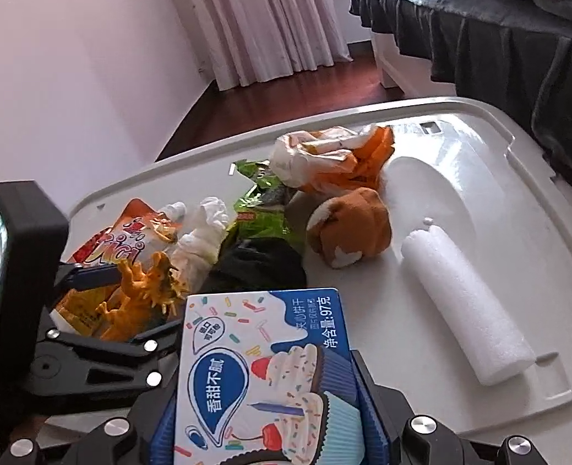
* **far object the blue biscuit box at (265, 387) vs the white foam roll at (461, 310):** the white foam roll
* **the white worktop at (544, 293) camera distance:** 16.9 centimetres
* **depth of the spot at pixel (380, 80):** 145.5 centimetres
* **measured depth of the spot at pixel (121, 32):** 109.6 centimetres
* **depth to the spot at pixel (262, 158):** 38.8 centimetres
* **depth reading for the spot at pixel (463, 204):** 24.8 centimetres
